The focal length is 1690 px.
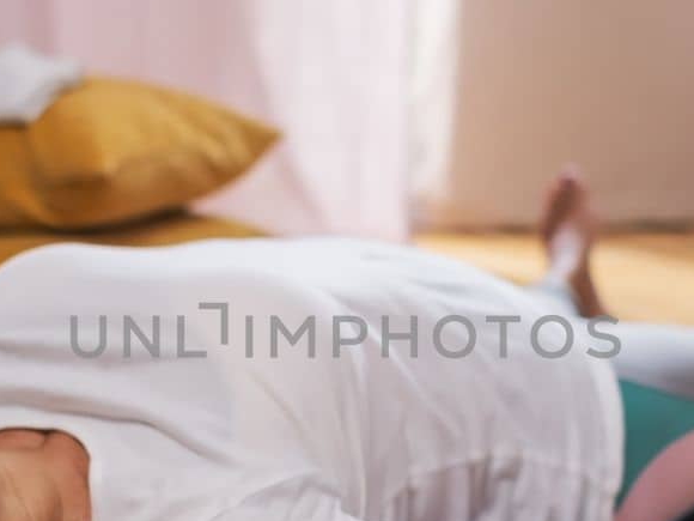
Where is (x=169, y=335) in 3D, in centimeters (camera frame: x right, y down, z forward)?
(-13, 5, 120)

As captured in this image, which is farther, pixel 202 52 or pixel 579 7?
pixel 579 7

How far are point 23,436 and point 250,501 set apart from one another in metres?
0.20

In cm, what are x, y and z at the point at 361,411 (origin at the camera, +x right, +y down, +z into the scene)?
(1, 11, 121)

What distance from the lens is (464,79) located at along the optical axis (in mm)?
3404

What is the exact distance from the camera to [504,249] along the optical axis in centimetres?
326

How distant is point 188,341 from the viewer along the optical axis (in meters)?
1.19

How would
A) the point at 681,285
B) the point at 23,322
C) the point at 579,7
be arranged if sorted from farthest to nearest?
1. the point at 579,7
2. the point at 681,285
3. the point at 23,322

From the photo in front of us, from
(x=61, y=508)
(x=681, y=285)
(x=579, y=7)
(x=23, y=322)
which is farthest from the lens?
(x=579, y=7)

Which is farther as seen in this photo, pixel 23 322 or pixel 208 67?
pixel 208 67

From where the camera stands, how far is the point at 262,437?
110cm

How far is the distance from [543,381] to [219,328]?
311 mm

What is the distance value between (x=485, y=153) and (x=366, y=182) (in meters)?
0.40

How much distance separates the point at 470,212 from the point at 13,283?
86.7 inches

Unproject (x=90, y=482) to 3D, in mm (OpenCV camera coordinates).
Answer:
(-164, 142, 1077)

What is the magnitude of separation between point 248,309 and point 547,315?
34cm

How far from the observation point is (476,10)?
11.1ft

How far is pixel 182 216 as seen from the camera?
8.21 feet

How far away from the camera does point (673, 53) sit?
375 centimetres

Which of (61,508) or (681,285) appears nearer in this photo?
(61,508)

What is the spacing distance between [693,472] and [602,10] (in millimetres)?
2185

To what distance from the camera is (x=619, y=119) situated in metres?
3.69

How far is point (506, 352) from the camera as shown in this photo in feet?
4.48
